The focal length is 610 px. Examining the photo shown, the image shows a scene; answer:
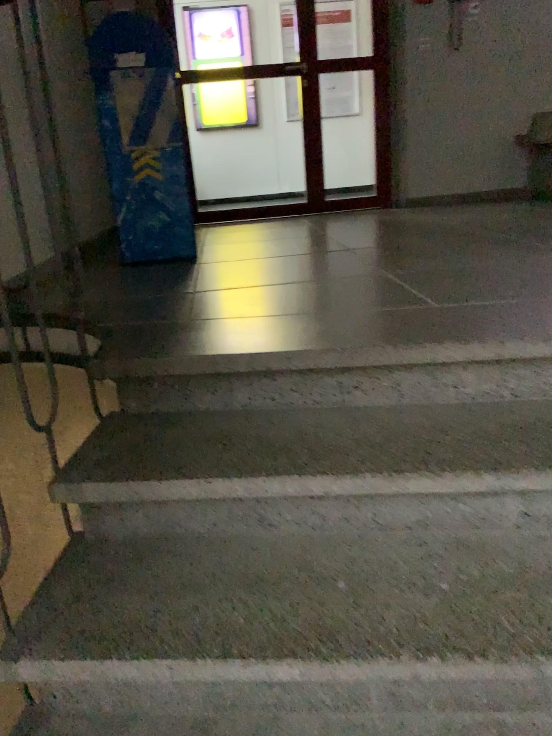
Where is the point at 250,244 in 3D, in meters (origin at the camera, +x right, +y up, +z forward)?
(-0.14, 0.64, 3.38)

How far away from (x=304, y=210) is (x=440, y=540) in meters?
3.85

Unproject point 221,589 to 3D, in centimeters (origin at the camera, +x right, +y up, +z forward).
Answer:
(-10, -44, 116)

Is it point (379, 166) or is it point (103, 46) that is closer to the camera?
point (103, 46)

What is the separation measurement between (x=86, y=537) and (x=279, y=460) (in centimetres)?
47

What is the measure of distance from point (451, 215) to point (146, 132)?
195cm

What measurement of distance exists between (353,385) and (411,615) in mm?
593

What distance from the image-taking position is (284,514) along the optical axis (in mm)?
1305

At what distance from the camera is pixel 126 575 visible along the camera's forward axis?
122cm

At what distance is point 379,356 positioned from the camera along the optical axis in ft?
4.74

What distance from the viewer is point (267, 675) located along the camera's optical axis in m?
1.05

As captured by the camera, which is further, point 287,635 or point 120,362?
point 120,362

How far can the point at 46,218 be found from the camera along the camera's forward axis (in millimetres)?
1562

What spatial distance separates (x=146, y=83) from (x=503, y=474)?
2.35 metres

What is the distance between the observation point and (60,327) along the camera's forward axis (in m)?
2.05

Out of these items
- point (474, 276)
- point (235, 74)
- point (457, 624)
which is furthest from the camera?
point (235, 74)

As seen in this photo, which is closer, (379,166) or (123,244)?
(123,244)

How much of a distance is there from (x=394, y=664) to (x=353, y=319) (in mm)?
926

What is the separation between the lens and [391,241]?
3.02 meters

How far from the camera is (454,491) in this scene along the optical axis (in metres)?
1.23

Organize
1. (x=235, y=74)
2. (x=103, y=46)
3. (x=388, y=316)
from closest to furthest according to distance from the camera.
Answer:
(x=388, y=316), (x=103, y=46), (x=235, y=74)

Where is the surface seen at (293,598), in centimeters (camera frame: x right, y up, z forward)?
(3, -44, 112)

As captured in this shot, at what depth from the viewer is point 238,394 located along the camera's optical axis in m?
1.58
